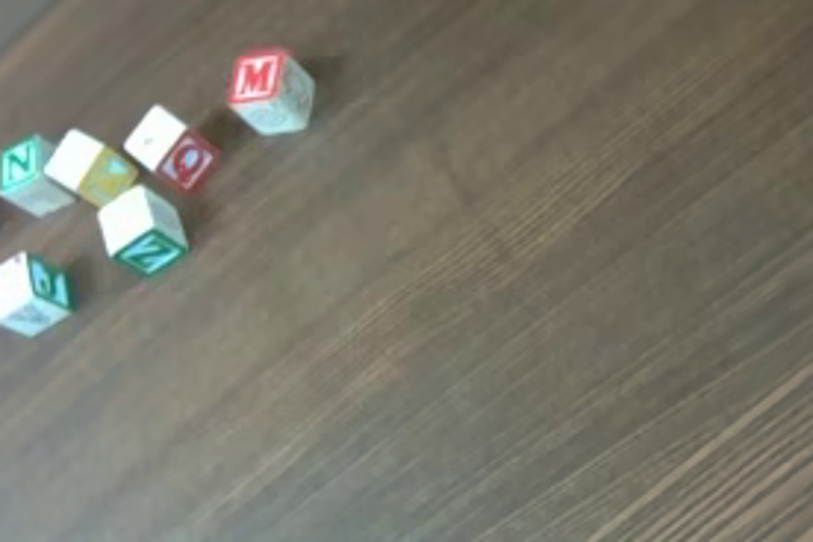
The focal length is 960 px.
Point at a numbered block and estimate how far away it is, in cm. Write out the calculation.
Pixel: (272, 86)
Edge pixels: (271, 51), (271, 134)
Apparent size = 134 - 51 = 83 px
True size ≈ 4.1 cm
Depth = focal length * true size / apparent size = 960 * 4.1 / 83 = 47.4 cm
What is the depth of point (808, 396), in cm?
38.1
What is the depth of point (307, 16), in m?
0.53
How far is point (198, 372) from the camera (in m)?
0.48
